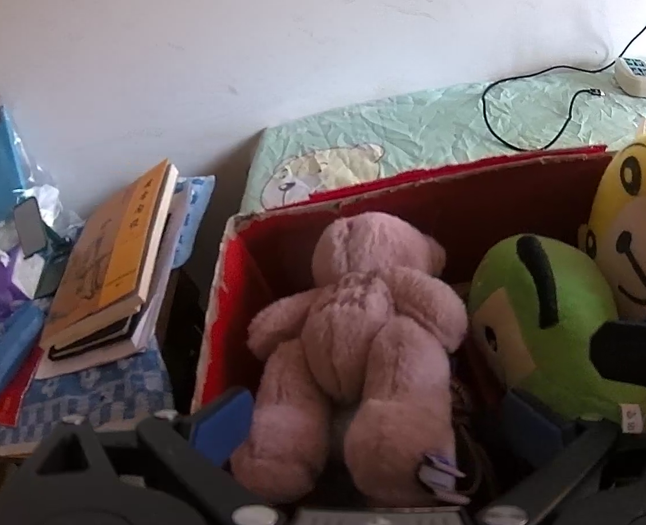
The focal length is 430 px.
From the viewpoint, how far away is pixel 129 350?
0.390 m

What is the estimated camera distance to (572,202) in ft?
0.748

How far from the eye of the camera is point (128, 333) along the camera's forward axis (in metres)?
0.400

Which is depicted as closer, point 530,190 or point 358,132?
point 530,190

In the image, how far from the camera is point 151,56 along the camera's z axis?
55.4 cm

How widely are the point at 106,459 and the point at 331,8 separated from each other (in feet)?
1.960

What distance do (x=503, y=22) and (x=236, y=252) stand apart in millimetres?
545

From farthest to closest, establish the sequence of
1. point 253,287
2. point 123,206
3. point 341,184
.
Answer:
point 123,206 → point 341,184 → point 253,287

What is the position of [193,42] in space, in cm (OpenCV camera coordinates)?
(-19.8, -32.1, 54.6)

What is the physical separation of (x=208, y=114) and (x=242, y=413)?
59.7 centimetres

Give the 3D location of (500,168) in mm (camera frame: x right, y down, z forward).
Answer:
(99, -55, 224)

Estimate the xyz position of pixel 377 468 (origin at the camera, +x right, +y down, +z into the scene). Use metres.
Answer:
(0.017, 0.068, 0.129)

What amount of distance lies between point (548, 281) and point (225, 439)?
0.131 meters

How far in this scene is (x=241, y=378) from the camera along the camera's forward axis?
0.210m

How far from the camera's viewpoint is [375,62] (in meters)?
0.577

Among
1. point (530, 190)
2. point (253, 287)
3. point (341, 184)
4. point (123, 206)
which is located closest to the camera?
point (530, 190)

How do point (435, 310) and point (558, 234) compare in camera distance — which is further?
point (558, 234)

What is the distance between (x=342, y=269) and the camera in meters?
0.204

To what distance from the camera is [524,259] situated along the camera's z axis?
15.9cm

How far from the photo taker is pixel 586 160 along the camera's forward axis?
0.212 m

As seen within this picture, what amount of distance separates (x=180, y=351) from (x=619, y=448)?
18.09 inches

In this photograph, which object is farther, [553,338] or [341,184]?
[341,184]

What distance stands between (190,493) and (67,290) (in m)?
0.505
